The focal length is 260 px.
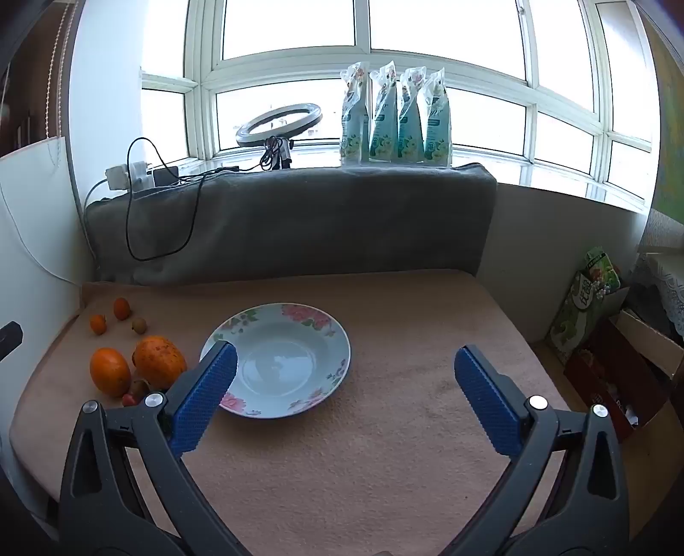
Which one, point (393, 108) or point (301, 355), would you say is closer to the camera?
point (301, 355)

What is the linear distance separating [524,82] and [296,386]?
5.295ft

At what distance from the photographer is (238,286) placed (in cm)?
43.6

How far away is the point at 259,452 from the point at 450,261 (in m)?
0.422

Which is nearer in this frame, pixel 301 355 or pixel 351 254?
pixel 301 355

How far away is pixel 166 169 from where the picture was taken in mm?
414

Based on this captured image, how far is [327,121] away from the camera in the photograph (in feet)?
3.377

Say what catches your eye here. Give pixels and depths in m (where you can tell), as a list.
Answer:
- table (385,449): 0.204 m
- grey blanket-covered ledge (299,214): 0.389 m
- oranges (110,371)

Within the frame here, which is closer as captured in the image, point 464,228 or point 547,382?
point 547,382

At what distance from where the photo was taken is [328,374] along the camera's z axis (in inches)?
10.72

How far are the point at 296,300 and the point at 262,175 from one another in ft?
0.661

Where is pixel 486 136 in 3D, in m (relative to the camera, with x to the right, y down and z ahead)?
(0.708, -0.663, 1.050)

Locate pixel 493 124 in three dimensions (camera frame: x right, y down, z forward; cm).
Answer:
(74.8, -72.7, 101.3)

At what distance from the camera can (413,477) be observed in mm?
175

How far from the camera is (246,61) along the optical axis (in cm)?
80.6

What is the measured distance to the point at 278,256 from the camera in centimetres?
41.9

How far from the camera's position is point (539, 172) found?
1.076 meters

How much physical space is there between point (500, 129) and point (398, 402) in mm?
1366
